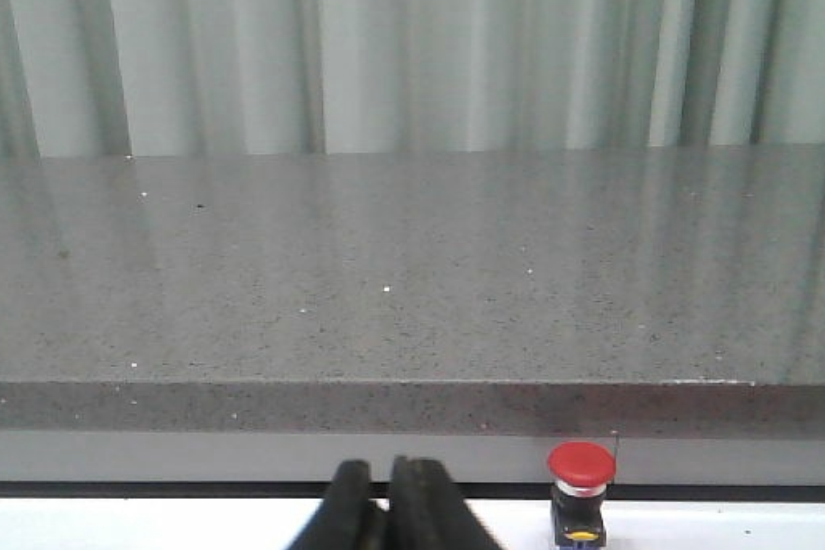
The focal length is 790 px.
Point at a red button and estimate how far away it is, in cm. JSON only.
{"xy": [581, 463], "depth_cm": 46.0}
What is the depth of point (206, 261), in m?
0.735
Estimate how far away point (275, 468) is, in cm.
56.0
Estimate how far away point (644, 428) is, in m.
0.518
